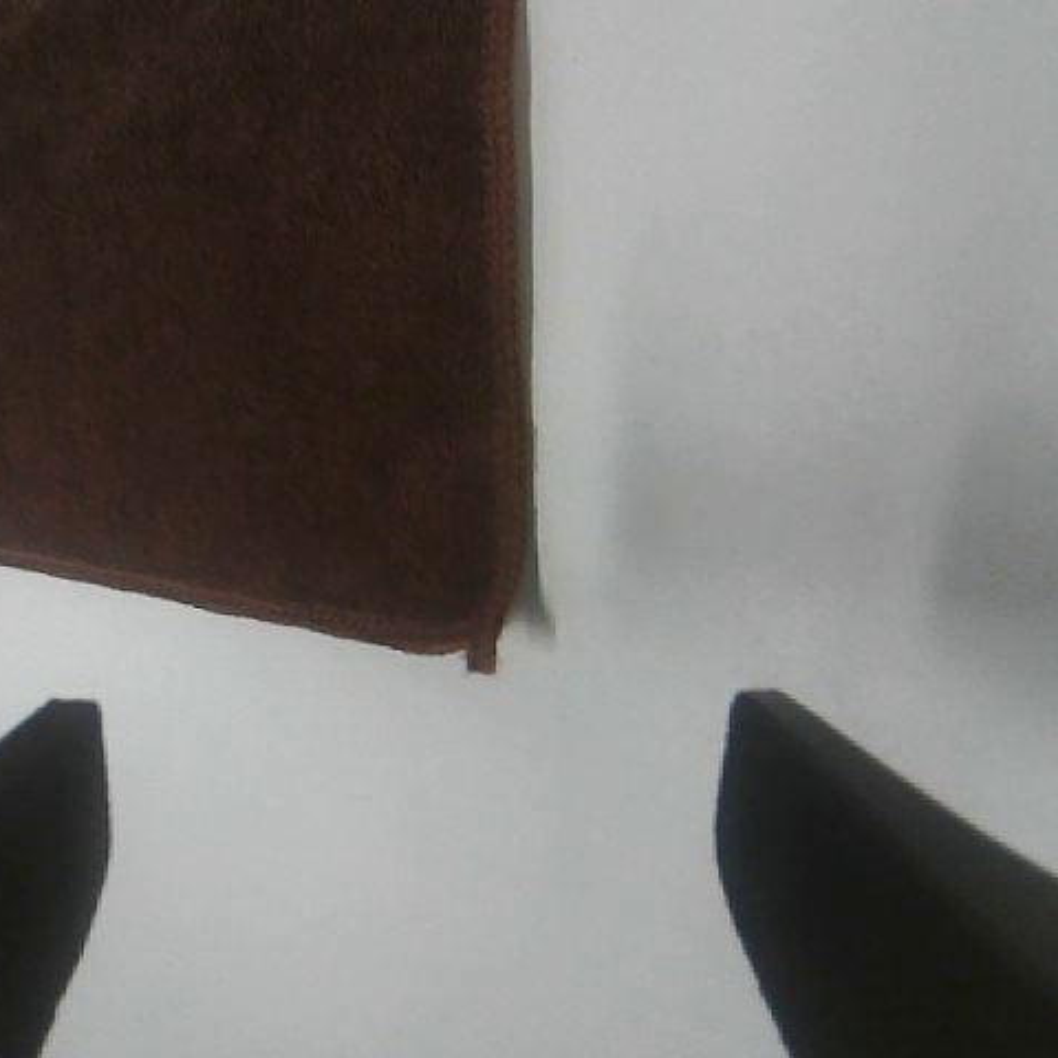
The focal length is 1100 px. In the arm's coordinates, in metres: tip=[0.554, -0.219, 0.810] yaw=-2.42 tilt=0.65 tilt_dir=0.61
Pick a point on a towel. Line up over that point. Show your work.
Towel: pixel (144, 287)
Going straight down, the gripper lands at: (659, 593)
Gap right in the picture ~ -0.119 m
Gap up in the picture ~ 0.038 m
Picture right, in the arm's axes = (cos(yaw), sin(yaw)) = (cos(-2.42), sin(-2.42)) = (-0.751, -0.661)
Picture up, in the arm's axes = (-sin(yaw), cos(yaw)) = (0.661, -0.751)
Move = gap right * picture right + gap up * picture up = -0.119 * (-0.751, -0.661) + 0.038 * (0.661, -0.751) = (0.114, 0.050) m
Target = tip + move = (0.554, -0.219) + (0.114, 0.050) = (0.668, -0.169) m
Length of the move = sqrt(0.114**2 + 0.050**2) = 0.124 m
Lined up before moving (within 0.02 m)? 0.124 >= 0.02, so no
